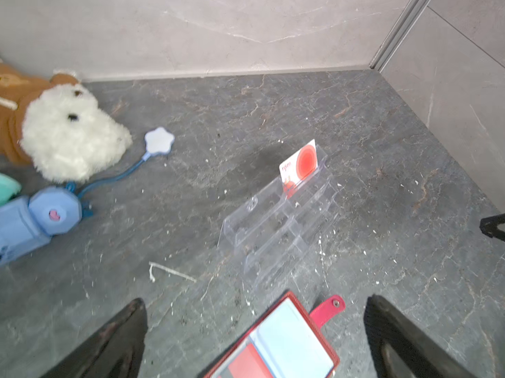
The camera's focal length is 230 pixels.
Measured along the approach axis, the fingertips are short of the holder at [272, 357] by 10.8 centimetres.
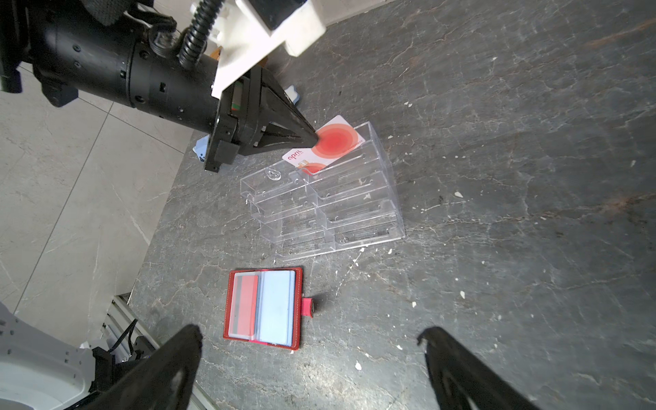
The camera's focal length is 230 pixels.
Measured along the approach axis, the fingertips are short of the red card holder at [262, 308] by 19.3 centimetres.
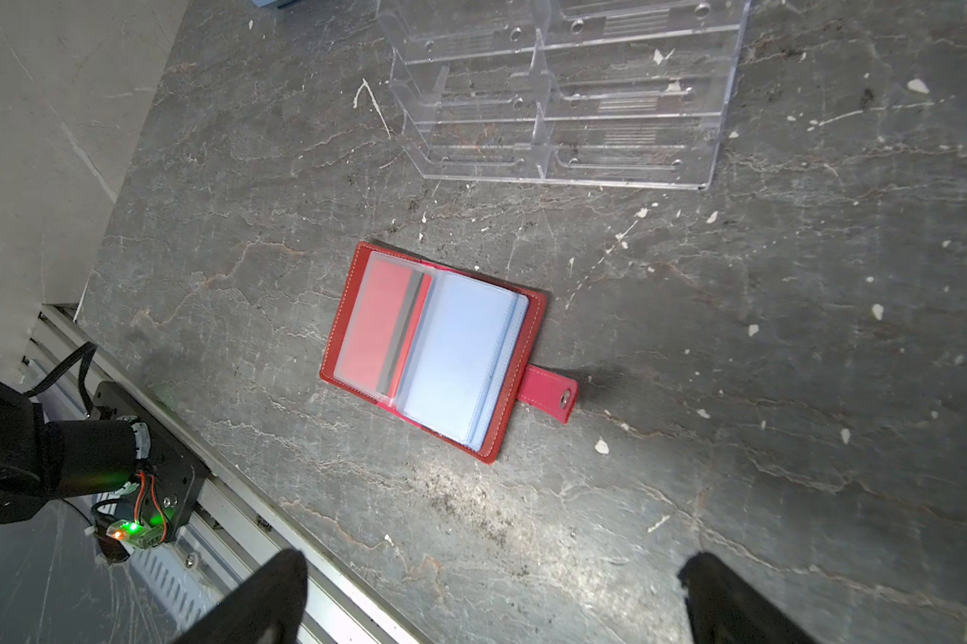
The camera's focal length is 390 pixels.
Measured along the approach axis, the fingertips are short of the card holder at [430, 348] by 17.5 centimetres.
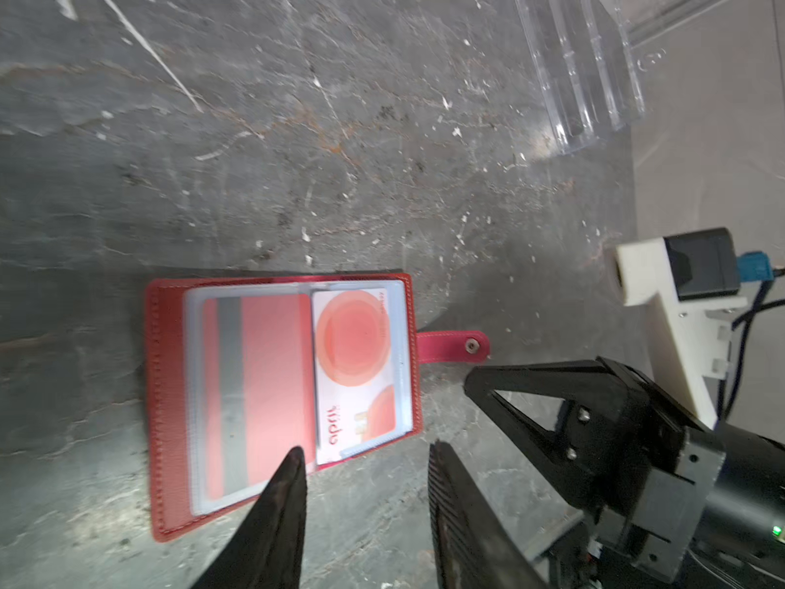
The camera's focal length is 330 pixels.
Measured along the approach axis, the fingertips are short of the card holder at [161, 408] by 4.4 centimetres.
